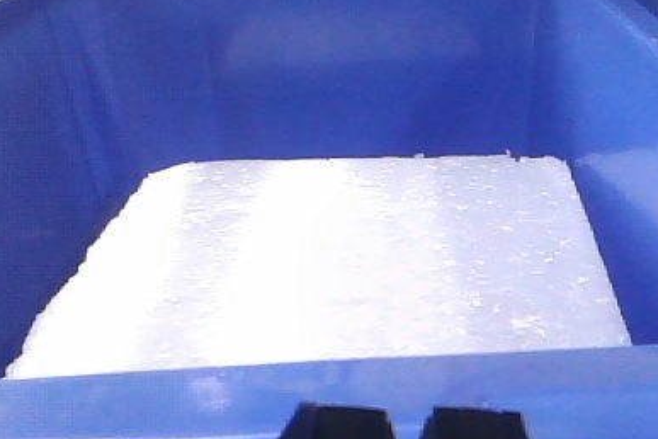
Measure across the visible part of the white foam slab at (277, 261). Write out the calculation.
True span ≈ 24.9 cm
Edges: (75, 272), (596, 244)
Span in pixels = sqrt((596 - 75)^2 + (272 - 244)^2) = 522 px
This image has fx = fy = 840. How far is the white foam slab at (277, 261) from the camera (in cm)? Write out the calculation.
Depth = focal length * true span / span in pixels = 840 * 24.9 / 522 = 40.1 cm
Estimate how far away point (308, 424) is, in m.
0.109
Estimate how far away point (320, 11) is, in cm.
58.4
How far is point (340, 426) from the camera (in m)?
0.109
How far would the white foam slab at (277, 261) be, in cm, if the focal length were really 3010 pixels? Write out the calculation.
Depth = focal length * true span / span in pixels = 3010 * 24.9 / 522 = 143.6 cm
